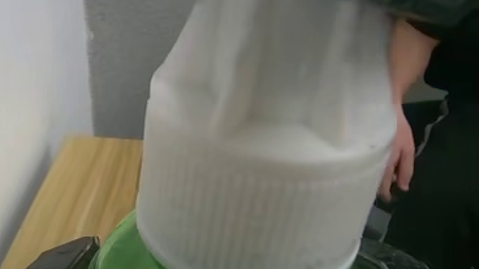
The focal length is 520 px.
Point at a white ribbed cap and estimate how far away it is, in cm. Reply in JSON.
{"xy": [270, 124], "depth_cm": 5.3}
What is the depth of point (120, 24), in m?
0.689
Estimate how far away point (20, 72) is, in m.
0.431
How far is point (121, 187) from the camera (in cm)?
49.1
